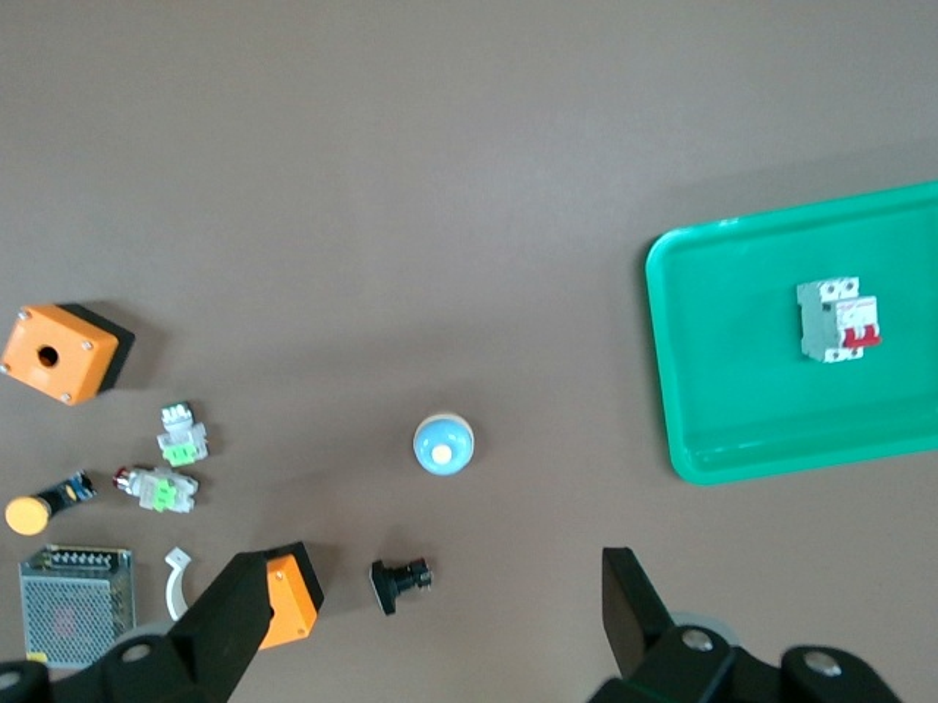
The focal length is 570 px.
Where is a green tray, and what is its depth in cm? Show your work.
Location: (754, 410)
Opposite edges: (786, 210), (827, 464)
Apparent size = sqrt((827 - 786)^2 + (464 - 210)^2) = 257 px
Actual size ≈ 26.3 cm
Depth = focal length * actual size / apparent size = 570 * 26.3 / 257 = 58.3 cm
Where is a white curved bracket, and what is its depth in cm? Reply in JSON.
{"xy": [178, 557], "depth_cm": 63.6}
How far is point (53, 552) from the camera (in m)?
0.631
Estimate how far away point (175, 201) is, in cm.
57.7
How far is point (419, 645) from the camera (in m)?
0.658
